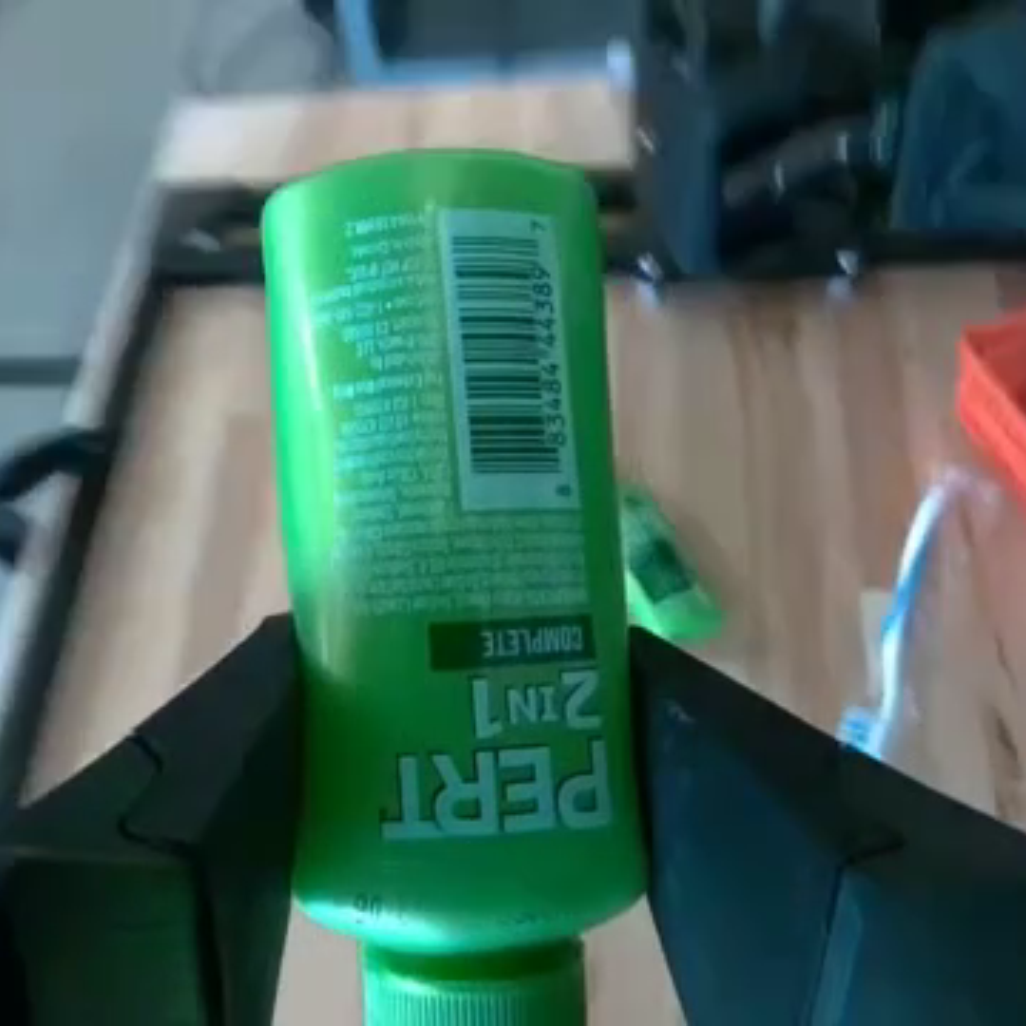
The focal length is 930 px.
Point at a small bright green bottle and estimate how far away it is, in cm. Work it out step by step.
Location: (451, 485)
Endpoints: (287, 596), (623, 581)
Apparent size = √((623 - 287)² + (596 - 581)²) = 336 px
Physical size ≈ 3.4 cm
Distance = focal length · physical size / apparent size = 930 · 3.4 / 336 = 9.4 cm
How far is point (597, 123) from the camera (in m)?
0.619
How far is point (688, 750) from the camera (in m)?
0.079
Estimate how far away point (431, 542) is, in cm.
8.8
